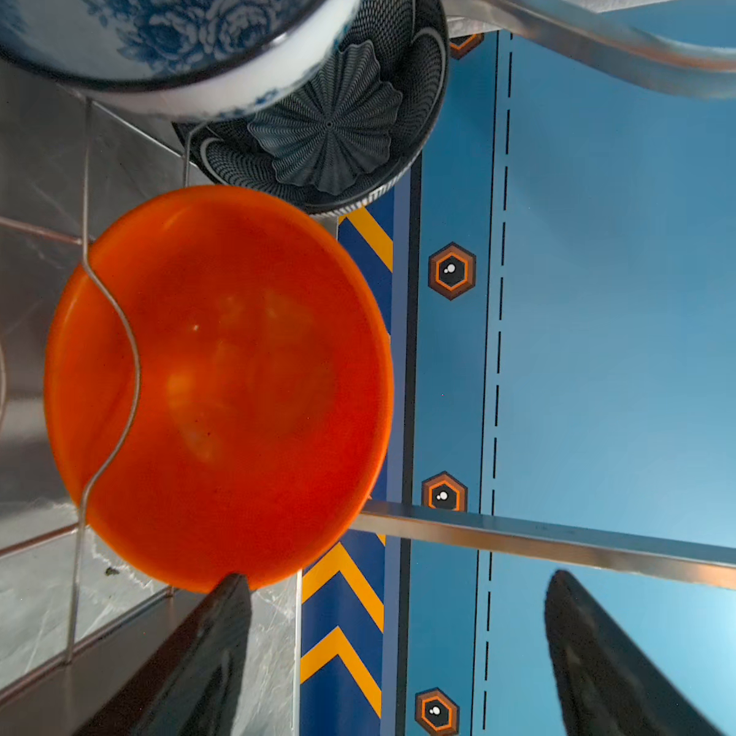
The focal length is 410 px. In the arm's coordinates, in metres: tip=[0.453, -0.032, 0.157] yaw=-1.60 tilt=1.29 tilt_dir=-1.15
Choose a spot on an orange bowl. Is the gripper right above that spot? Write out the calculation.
Orange bowl: at (234, 486)
Where the gripper would land: (96, 533)
Offset right in the image ~ 0.030 m
Offset up in the image ~ 0.007 m
Image right, in the arm's axes = (cos(yaw), sin(yaw)) = (cos(-1.60), sin(-1.60)) = (-0.029, -1.000)
Image up, in the arm's axes = (-sin(yaw), cos(yaw)) = (1.000, -0.029)
Move = offset right * image right + offset up * image up = 0.030 * (-0.029, -1.000) + 0.007 * (1.000, -0.029) = (0.006, -0.030) m
New position = tip + move = (0.453, -0.032) + (0.006, -0.030) = (0.459, -0.062) m
Length of the move = sqrt(0.006**2 + (-0.030)**2) = 0.031 m
Lined up (within 0.02 m)? 0.031 >= 0.02, so no
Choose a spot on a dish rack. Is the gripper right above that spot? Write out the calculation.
Dish rack: at (639, 59)
Where the gripper would land: (96, 533)
Offset right in the image ~ 0.122 m
Offset up in the image ~ 0.174 m
Image right, in the arm's axes = (cos(yaw), sin(yaw)) = (cos(-1.60), sin(-1.60)) = (-0.029, -1.000)
Image up, in the arm's axes = (-sin(yaw), cos(yaw)) = (1.000, -0.029)
Move = offset right * image right + offset up * image up = 0.122 * (-0.029, -1.000) + 0.174 * (1.000, -0.029) = (0.170, -0.127) m
New position = tip + move = (0.453, -0.032) + (0.170, -0.127) = (0.623, -0.159) m
Length of the move = sqrt(0.170**2 + (-0.127)**2) = 0.212 m
Lined up (within 0.02 m)? 0.212 >= 0.02, so no
